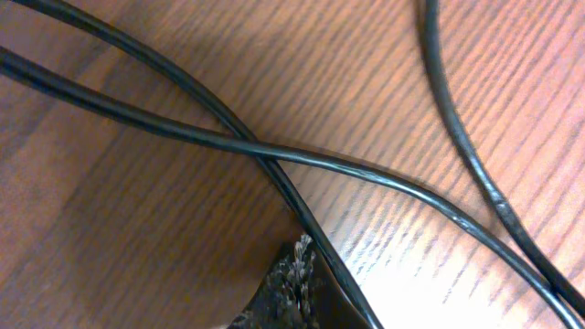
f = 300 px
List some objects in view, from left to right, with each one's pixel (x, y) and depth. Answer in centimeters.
1. black cable: [218, 109], 9.3 cm
2. black cable: [454, 126], 10.3 cm

